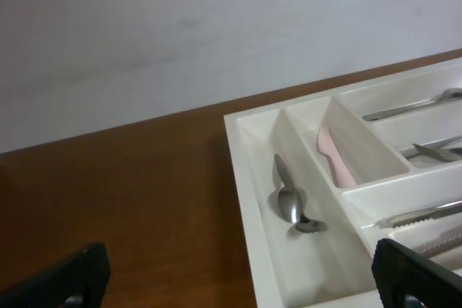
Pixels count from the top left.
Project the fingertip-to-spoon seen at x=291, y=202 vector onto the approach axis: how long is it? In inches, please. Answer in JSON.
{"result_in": 7.5}
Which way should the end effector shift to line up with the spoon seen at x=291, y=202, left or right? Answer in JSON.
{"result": "right"}
